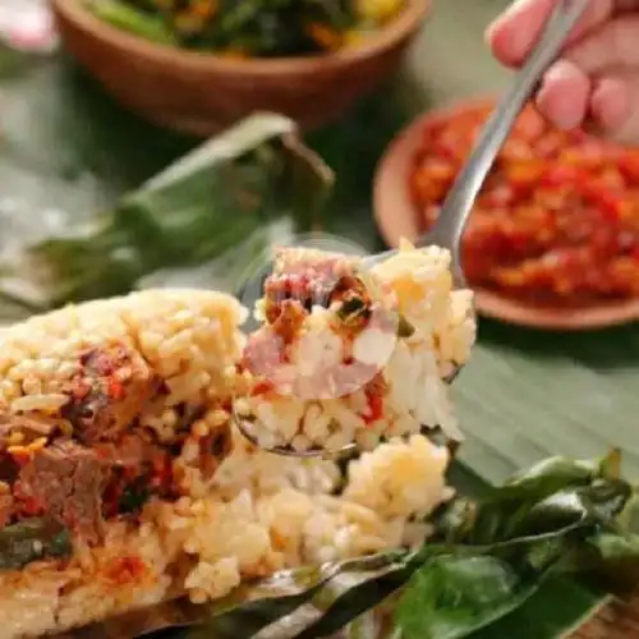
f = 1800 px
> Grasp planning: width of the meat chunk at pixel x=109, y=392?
Approximately 1.8 centimeters
